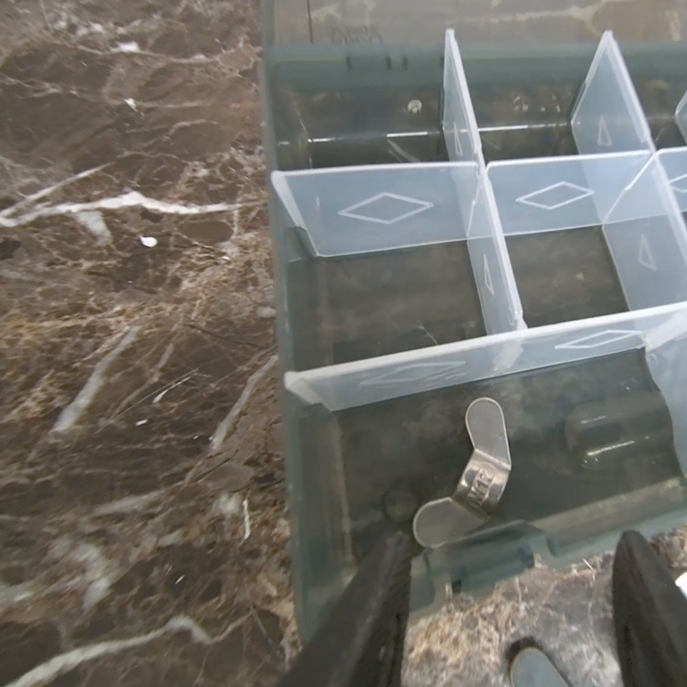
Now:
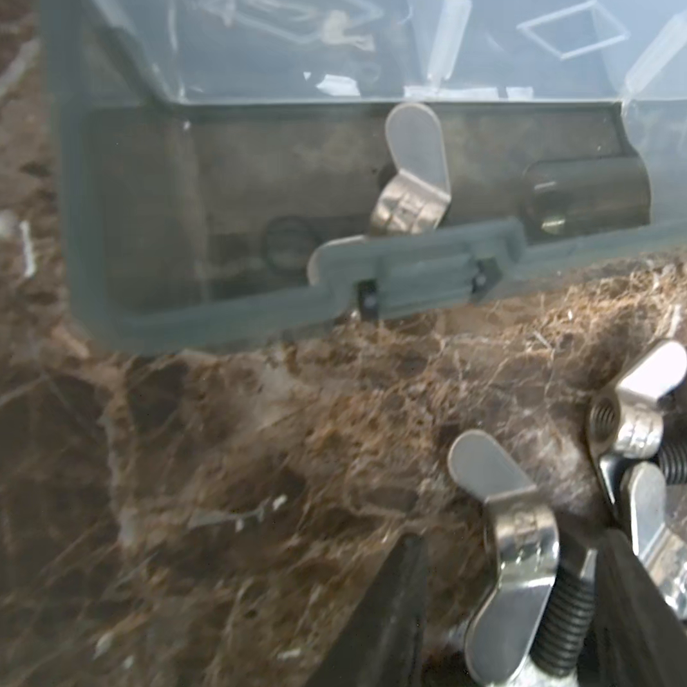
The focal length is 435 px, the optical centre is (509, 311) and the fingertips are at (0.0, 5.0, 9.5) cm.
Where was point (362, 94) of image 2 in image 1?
[450, 384]
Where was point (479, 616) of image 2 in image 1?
out of view
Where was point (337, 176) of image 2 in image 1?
[431, 440]
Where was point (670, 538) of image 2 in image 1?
out of view
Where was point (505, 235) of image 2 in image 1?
[546, 539]
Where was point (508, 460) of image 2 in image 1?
[558, 676]
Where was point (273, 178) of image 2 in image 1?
[390, 449]
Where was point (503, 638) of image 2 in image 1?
out of view
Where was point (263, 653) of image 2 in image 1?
out of view
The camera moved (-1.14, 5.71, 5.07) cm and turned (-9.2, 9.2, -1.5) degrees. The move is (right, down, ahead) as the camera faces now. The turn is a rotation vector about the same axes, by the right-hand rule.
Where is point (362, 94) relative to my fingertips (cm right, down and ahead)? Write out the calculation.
Match in image 1: (450, 384)
Lens distortion: small, but non-square pixels can throw off triangulation
Depth by eye ≈ 12.6 cm
Right of the camera ≈ -4.3 cm
Down from the camera ≈ -5.9 cm
Offset = (right, down, depth) - fingertips = (-4.3, -5.9, 12.6) - (0.0, 5.0, 9.5) = (-4.3, -10.9, 3.1) cm
Between the fingers? no
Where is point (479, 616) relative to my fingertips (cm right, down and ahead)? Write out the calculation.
Match in image 1: out of view, so can't triangulate
Depth by eye ≈ 10.7 cm
Right of the camera ≈ -0.7 cm
Down from the camera ≈ 7.0 cm
Offset = (right, down, depth) - fingertips = (-0.7, 7.0, 10.7) - (0.0, 5.0, 9.5) = (-0.7, 2.0, 1.2) cm
Between the fingers? no
